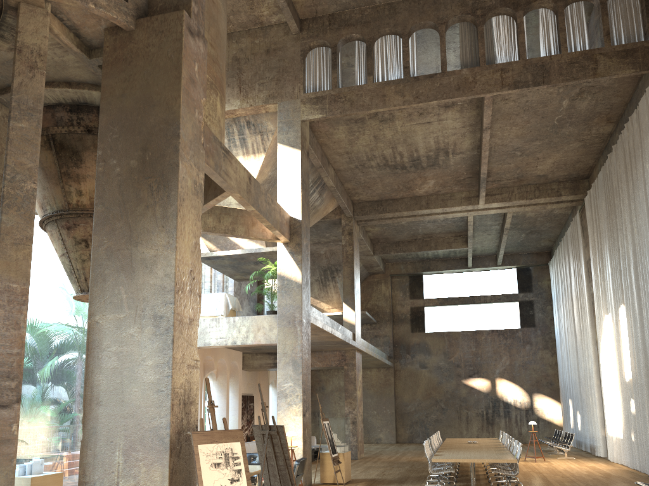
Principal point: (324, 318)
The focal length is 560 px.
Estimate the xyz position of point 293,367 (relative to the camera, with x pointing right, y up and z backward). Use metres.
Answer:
(-0.72, -1.14, -12.78)

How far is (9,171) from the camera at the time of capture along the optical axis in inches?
235

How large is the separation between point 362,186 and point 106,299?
1426 cm

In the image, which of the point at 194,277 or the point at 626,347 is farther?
the point at 626,347

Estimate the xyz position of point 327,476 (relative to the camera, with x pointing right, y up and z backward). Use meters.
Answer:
(0.07, -3.74, -13.11)

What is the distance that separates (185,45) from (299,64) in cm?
805

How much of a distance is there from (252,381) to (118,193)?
16206mm

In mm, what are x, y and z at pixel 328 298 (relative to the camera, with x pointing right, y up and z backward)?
(200, 964, -27044)

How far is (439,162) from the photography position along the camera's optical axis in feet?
57.4

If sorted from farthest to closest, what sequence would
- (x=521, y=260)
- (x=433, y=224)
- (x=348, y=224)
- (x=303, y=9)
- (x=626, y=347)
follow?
1. (x=521, y=260)
2. (x=433, y=224)
3. (x=348, y=224)
4. (x=626, y=347)
5. (x=303, y=9)

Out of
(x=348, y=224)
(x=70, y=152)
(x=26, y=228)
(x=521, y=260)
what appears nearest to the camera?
(x=26, y=228)

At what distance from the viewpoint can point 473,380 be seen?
27.9 meters

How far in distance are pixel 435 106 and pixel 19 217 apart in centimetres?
1115

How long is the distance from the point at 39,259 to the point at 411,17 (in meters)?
46.4

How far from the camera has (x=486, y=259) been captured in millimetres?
28333

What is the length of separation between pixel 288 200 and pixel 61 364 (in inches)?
1688

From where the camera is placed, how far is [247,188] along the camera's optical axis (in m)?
10.7

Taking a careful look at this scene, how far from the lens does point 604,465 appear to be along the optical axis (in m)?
16.6

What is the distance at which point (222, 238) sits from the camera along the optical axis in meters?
16.4

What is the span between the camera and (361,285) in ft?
97.6

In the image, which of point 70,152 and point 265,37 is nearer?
point 70,152

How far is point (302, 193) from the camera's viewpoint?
44.1 ft

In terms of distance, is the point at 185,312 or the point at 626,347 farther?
the point at 626,347
